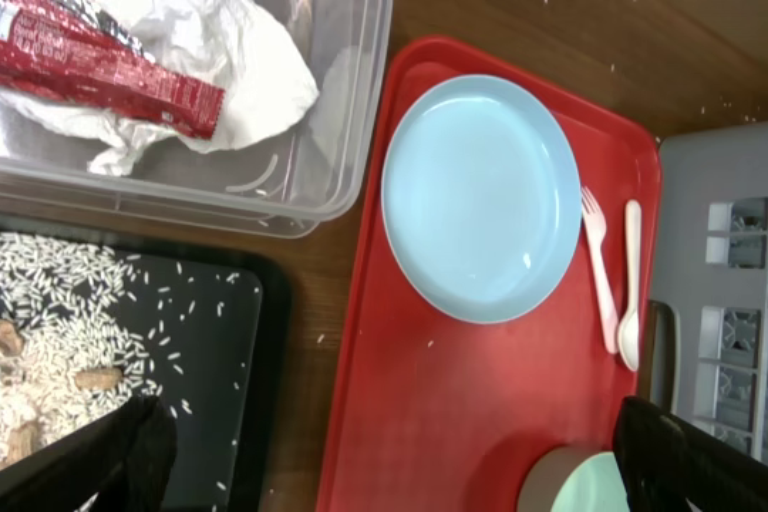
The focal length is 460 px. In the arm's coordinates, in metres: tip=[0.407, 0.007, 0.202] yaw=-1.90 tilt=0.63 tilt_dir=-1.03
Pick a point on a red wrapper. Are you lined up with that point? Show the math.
Red wrapper: pixel (16, 43)
Going straight down, the gripper lands at: (248, 314)
Offset right in the image ≈ -0.107 m
Offset up in the image ≈ 0.129 m
Image right, in the arm's axes = (cos(yaw), sin(yaw)) = (cos(-1.90), sin(-1.90)) = (-0.323, -0.946)
Image up, in the arm's axes = (-sin(yaw), cos(yaw)) = (0.946, -0.323)
Move = offset right × image right + offset up × image up = -0.107 × (-0.323, -0.946) + 0.129 × (0.946, -0.323) = (0.157, 0.060) m
New position = tip + move = (0.407, 0.007) + (0.157, 0.060) = (0.564, 0.067) m
Distance to move = √(0.157² + 0.060²) = 0.168 m
Lined up (within 0.02 m)? 0.168 ≥ 0.02, so no
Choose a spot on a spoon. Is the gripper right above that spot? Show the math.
Spoon: pixel (629, 326)
Going straight down, the gripper lands at: (248, 314)
Offset right in the image ≈ 0.333 m
Offset up in the image ≈ -0.022 m
Image right, in the arm's axes = (cos(yaw), sin(yaw)) = (cos(-1.90), sin(-1.90)) = (-0.323, -0.946)
Image up, in the arm's axes = (-sin(yaw), cos(yaw)) = (0.946, -0.323)
Move = offset right × image right + offset up × image up = 0.333 × (-0.323, -0.946) + (-0.022) × (0.946, -0.323) = (-0.128, -0.308) m
New position = tip + move = (0.407, 0.007) + (-0.128, -0.308) = (0.279, -0.301) m
Distance to move = √((-0.128)² + (-0.308)²) = 0.334 m
Lined up (within 0.02 m)? 0.334 ≥ 0.02, so no
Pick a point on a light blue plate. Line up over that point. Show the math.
Light blue plate: pixel (481, 182)
Going straight down, the gripper lands at: (248, 314)
Offset right in the image ≈ 0.176 m
Offset up in the image ≈ 0.097 m
Image right, in the arm's axes = (cos(yaw), sin(yaw)) = (cos(-1.90), sin(-1.90)) = (-0.323, -0.946)
Image up, in the arm's axes = (-sin(yaw), cos(yaw)) = (0.946, -0.323)
Move = offset right × image right + offset up × image up = 0.176 × (-0.323, -0.946) + 0.097 × (0.946, -0.323) = (0.035, -0.198) m
New position = tip + move = (0.407, 0.007) + (0.035, -0.198) = (0.442, -0.191) m
Distance to move = √(0.035² + (-0.198)²) = 0.201 m
Lined up before moving (within 0.02 m)? 0.201 ≥ 0.02, so no
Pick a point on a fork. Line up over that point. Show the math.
Fork: pixel (595, 219)
Going straight down, the gripper lands at: (248, 314)
Offset right in the image ≈ 0.295 m
Offset up in the image ≈ 0.073 m
Image right, in the arm's axes = (cos(yaw), sin(yaw)) = (cos(-1.90), sin(-1.90)) = (-0.323, -0.946)
Image up, in the arm's axes = (-sin(yaw), cos(yaw)) = (0.946, -0.323)
Move = offset right × image right + offset up × image up = 0.295 × (-0.323, -0.946) + 0.073 × (0.946, -0.323) = (-0.026, -0.303) m
New position = tip + move = (0.407, 0.007) + (-0.026, -0.303) = (0.381, -0.296) m
Distance to move = √((-0.026)² + (-0.303)²) = 0.304 m
Lined up before moving (within 0.02 m)? 0.304 ≥ 0.02, so no
